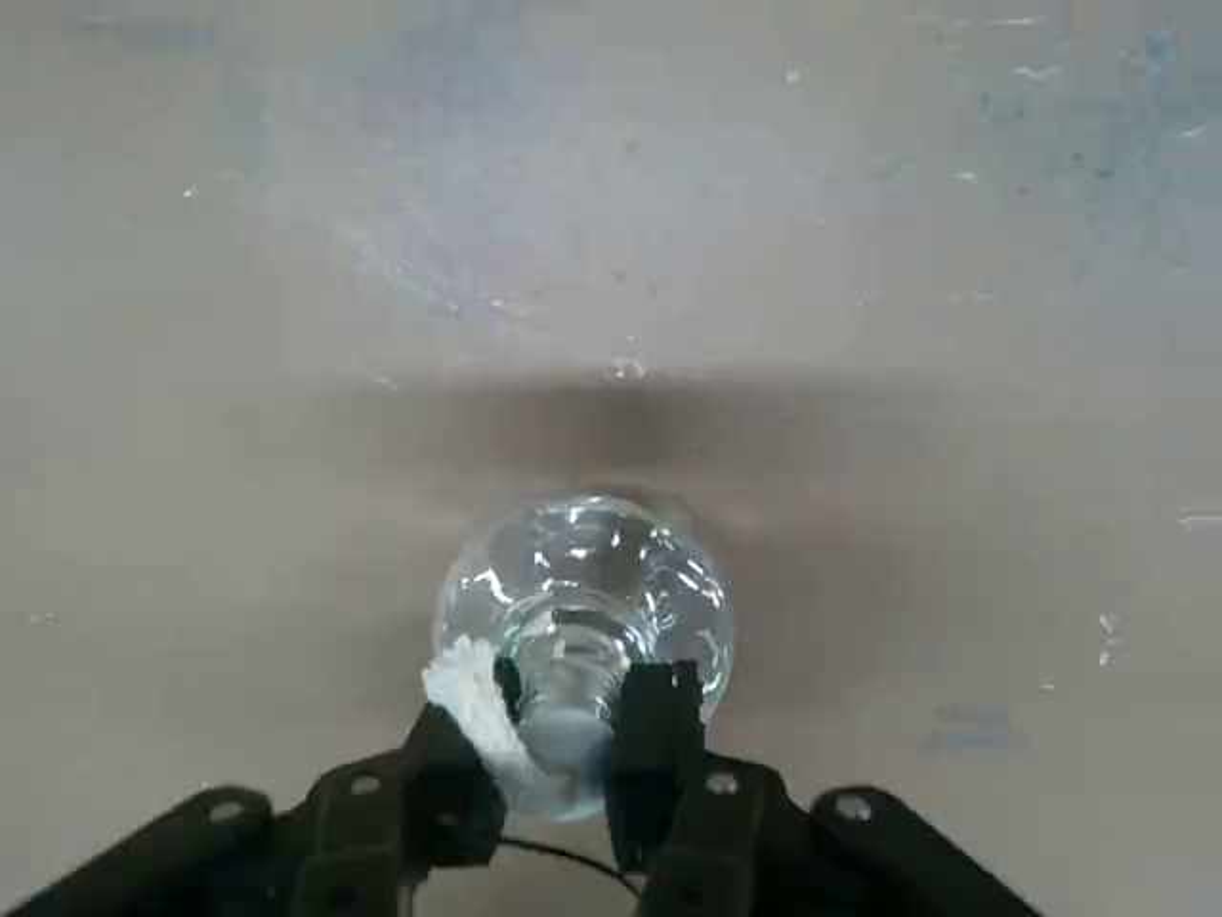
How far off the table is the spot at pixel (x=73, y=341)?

0.000 metres

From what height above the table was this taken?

0.223 metres

